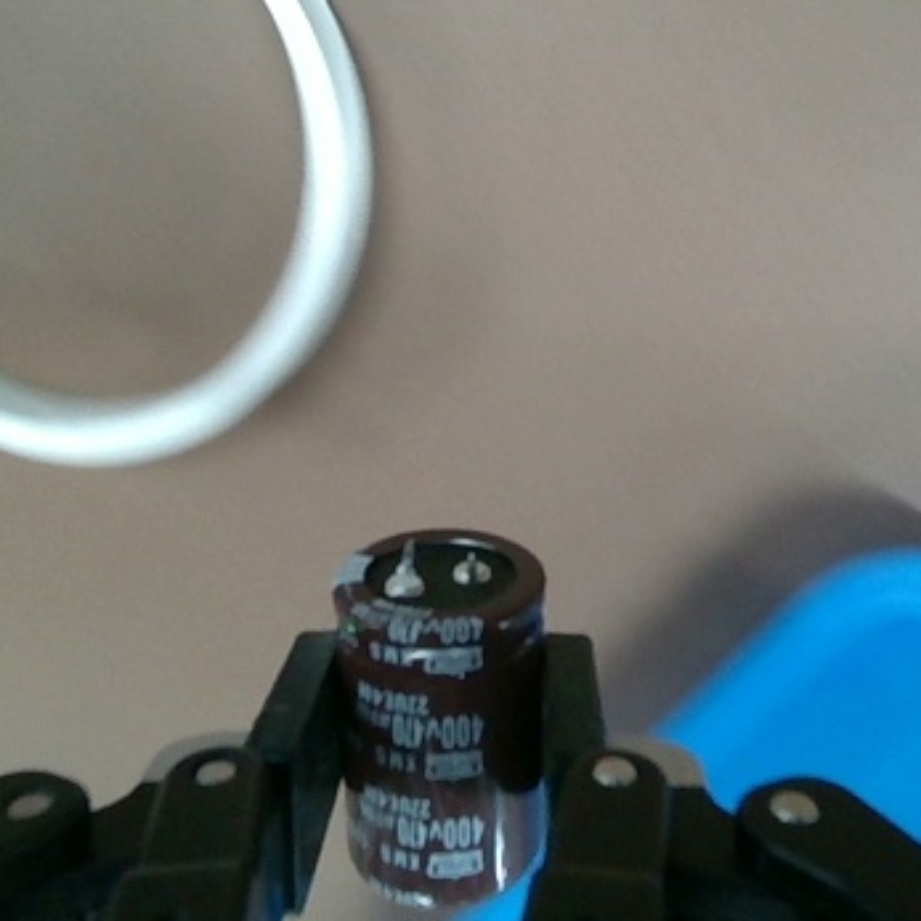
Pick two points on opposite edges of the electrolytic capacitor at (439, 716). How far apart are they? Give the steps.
Actual size ≈ 5.2 cm
Edges: (439, 532), (439, 906)
Apparent size = 906 - 532 = 374 px
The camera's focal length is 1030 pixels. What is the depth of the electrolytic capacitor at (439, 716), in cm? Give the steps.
Distance from the camera = focal length · actual size / apparent size = 1030 · 5.2 / 374 = 14.3 cm
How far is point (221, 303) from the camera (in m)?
0.29
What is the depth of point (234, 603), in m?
0.31
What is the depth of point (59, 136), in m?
0.29
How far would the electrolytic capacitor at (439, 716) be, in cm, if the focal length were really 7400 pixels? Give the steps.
Distance from the camera = focal length · actual size / apparent size = 7400 · 5.2 / 374 = 102.9 cm
